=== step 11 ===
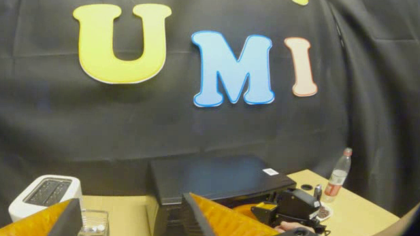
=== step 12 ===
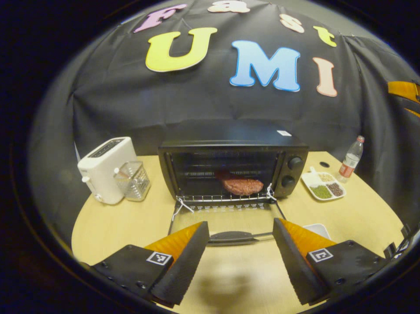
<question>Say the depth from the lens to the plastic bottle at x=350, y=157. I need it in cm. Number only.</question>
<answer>31.0</answer>
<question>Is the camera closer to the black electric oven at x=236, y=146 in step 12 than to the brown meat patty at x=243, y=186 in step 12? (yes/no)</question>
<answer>Yes</answer>
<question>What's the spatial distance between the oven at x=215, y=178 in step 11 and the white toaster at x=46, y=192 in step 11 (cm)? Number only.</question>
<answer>42.2</answer>
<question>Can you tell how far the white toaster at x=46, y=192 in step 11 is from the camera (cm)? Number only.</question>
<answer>38.3</answer>
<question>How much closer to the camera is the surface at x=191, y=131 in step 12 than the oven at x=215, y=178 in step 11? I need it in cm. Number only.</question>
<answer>15.9</answer>
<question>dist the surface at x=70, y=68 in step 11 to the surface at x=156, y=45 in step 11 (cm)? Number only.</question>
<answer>31.1</answer>
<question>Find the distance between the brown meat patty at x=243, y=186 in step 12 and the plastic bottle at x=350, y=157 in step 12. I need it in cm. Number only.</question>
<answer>42.9</answer>
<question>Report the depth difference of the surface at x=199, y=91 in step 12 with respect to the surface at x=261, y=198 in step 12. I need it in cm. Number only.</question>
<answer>20.6</answer>
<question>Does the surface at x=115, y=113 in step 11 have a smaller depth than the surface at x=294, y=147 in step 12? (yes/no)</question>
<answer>No</answer>
